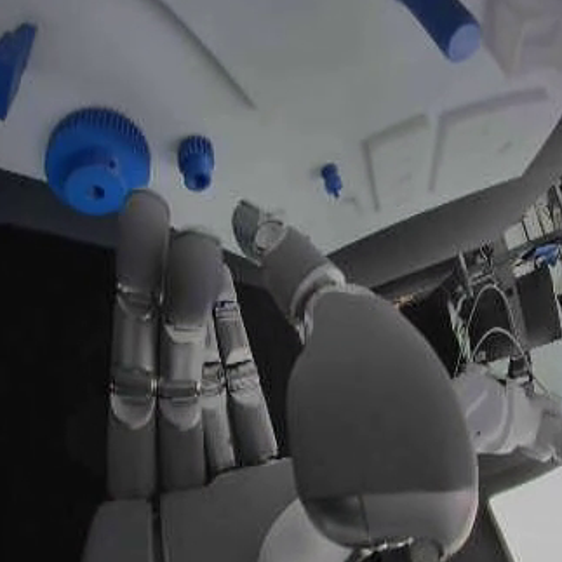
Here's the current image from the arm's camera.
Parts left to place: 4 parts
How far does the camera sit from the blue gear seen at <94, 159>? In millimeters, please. About 90 millimeters from the camera.
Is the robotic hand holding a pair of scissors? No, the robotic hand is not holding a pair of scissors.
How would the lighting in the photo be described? The lighting is rather dim, with a very dark area on the left side.
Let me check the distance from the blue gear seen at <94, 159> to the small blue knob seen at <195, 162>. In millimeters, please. About 53 millimeters.
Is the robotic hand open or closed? It is open.
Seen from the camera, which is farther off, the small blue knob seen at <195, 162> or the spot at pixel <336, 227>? the spot at pixel <336, 227>
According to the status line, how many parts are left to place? 4 parts
